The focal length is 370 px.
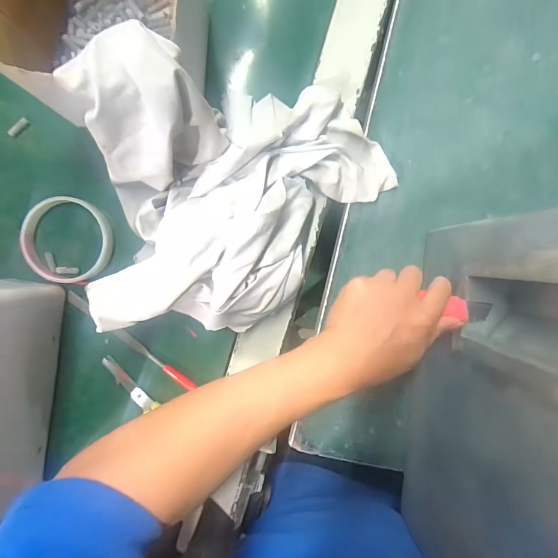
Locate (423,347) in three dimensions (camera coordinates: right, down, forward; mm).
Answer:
(103, 49, 261)

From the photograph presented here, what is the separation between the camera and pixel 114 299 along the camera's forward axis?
1.017ft

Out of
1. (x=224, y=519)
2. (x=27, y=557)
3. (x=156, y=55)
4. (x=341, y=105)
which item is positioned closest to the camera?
(x=27, y=557)

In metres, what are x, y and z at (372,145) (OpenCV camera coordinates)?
(0.094, -0.135, 0.369)

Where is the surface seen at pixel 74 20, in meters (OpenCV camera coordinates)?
(-0.188, -0.238, 0.337)

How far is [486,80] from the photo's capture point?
379 millimetres

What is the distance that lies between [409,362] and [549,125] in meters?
0.31

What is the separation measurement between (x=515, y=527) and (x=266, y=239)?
0.833 ft

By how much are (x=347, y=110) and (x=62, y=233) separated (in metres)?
0.31

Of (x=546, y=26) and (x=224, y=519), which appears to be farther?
(x=546, y=26)

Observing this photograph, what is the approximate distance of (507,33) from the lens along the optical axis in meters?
0.38

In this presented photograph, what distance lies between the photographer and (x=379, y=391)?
39.0cm

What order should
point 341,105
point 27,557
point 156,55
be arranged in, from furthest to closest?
point 341,105
point 156,55
point 27,557

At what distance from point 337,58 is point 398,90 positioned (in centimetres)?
7.1

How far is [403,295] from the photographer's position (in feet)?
0.90

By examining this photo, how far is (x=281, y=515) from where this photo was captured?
1.287 feet

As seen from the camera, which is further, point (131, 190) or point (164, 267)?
point (131, 190)

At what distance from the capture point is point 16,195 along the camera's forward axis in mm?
367

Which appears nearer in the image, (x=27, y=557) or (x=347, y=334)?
(x=27, y=557)

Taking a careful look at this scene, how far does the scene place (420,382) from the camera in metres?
0.37

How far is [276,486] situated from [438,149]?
42.4 centimetres

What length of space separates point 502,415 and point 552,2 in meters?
0.42

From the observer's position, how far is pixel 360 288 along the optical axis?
0.900 ft
